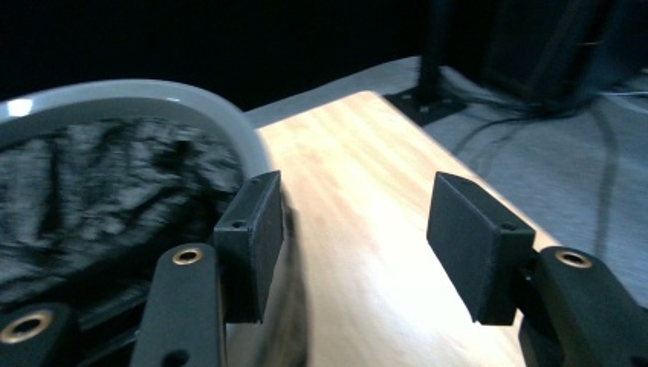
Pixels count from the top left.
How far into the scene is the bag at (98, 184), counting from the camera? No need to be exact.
about 214 mm
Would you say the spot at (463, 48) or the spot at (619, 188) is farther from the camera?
the spot at (463, 48)
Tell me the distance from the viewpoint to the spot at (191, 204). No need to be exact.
about 185 mm
